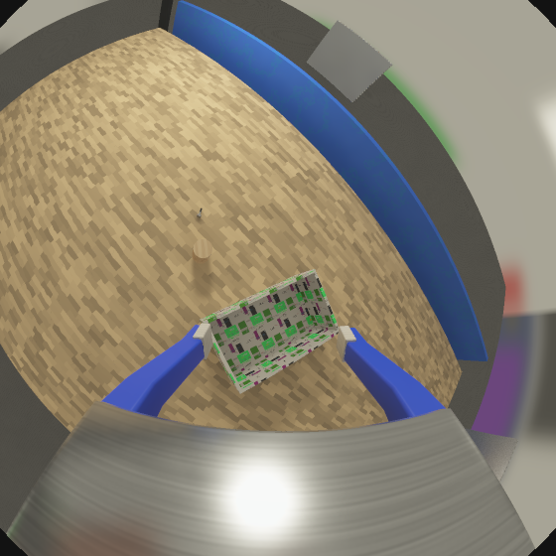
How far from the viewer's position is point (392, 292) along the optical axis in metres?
0.62

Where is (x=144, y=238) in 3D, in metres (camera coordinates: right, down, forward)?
(-0.251, -0.074, 0.383)

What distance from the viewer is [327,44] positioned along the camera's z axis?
1.51 metres

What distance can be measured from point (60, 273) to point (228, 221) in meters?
0.36

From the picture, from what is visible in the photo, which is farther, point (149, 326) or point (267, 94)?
point (267, 94)

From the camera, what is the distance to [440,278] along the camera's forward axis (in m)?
0.68

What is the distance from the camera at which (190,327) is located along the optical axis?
398mm

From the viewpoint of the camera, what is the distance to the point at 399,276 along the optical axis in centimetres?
64.0

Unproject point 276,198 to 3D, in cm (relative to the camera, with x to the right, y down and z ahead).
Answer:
(-0.3, -18.1, 50.6)

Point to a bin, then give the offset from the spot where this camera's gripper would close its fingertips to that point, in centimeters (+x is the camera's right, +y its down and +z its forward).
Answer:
(271, 329), offset (-1.1, 6.8, 32.4)

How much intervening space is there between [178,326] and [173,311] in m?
0.03

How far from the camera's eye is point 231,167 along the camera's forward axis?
473 millimetres

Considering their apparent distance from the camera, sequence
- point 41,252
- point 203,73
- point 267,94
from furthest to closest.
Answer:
point 267,94, point 203,73, point 41,252

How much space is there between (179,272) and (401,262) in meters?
0.62

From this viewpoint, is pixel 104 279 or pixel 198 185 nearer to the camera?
pixel 104 279

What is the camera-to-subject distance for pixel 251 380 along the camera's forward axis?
360 millimetres

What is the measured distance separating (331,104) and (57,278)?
30.21 inches

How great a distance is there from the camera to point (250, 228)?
1.546 feet

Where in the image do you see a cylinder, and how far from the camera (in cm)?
(202, 251), 37.8 cm
